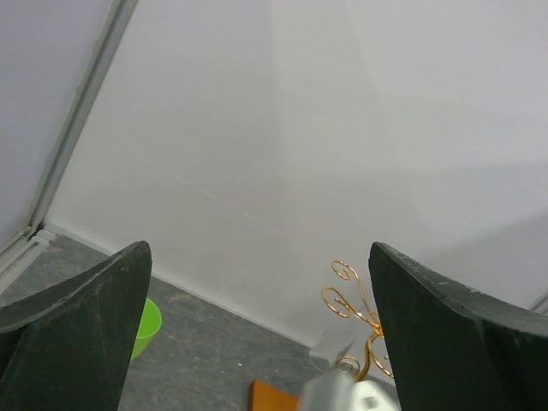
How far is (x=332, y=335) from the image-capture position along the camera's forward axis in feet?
3.244

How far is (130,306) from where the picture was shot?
0.123 m

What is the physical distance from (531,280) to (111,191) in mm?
1062

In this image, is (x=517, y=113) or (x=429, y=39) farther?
(x=517, y=113)

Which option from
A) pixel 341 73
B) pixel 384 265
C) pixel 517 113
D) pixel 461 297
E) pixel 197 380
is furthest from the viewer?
pixel 517 113

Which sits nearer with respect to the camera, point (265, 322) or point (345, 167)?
point (345, 167)

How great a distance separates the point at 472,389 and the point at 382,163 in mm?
775

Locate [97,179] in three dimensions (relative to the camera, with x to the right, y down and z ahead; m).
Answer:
(-0.386, -0.057, 0.796)

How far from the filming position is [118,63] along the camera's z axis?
70.5cm

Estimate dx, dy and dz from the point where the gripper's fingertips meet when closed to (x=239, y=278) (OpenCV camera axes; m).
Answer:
(-0.082, 0.162, 0.768)

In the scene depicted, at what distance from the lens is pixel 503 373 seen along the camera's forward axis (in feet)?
0.222

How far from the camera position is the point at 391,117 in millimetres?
776

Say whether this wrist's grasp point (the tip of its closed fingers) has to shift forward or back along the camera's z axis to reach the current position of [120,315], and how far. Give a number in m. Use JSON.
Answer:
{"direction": "back", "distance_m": 0.034}

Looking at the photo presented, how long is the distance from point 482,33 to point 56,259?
3.128ft

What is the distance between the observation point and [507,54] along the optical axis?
73.6 centimetres

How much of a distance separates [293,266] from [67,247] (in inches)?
20.17

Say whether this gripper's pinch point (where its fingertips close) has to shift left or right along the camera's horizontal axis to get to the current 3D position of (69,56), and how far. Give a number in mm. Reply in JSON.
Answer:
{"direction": "left", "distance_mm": 328}

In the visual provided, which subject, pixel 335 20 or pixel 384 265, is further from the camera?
pixel 335 20

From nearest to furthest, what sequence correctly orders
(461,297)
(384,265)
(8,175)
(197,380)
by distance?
(461,297), (384,265), (8,175), (197,380)

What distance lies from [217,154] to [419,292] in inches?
28.24

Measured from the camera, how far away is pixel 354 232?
883 mm

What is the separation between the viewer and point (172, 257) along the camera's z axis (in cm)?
88.1

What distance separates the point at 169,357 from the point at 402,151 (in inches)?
25.06

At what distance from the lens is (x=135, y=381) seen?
616 mm

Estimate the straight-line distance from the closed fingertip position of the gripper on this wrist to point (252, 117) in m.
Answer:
0.644

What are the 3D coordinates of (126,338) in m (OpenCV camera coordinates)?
(-0.049, 0.044, 0.120)

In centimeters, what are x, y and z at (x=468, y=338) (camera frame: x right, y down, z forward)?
(4.1, 2.8, 7.8)
